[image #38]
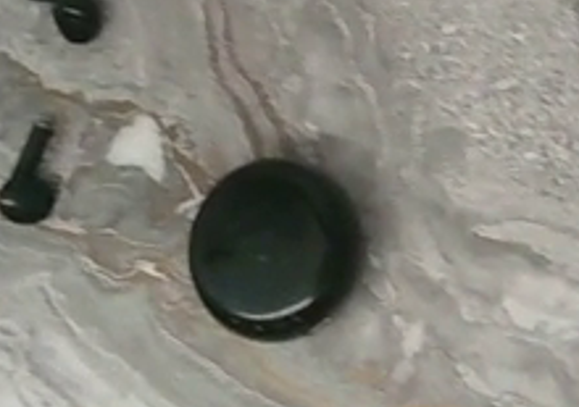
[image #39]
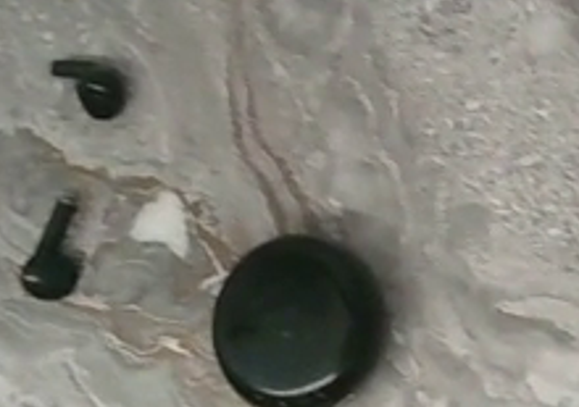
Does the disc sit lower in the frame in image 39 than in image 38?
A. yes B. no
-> A
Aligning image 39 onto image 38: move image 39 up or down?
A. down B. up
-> B
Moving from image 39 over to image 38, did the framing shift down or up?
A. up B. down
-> B
